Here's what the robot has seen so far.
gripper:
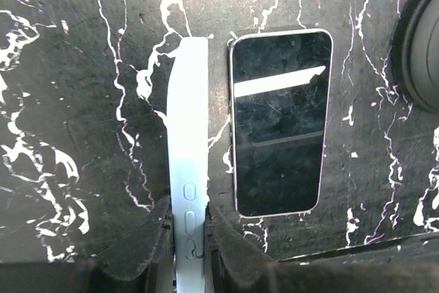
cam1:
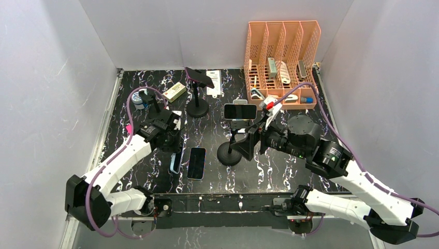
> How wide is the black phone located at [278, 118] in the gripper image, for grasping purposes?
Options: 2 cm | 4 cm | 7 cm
7 cm
